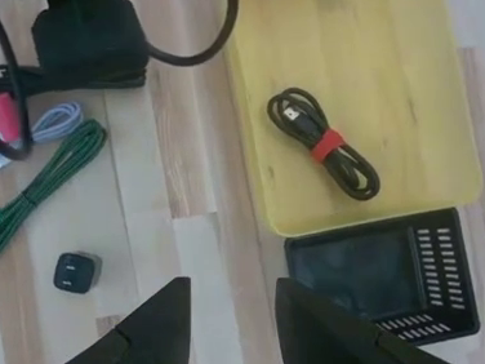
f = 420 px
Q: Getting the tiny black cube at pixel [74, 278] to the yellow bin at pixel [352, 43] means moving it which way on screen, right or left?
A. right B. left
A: A
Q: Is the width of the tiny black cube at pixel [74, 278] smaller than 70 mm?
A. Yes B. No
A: A
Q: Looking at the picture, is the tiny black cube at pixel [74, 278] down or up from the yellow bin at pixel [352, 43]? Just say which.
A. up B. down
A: B
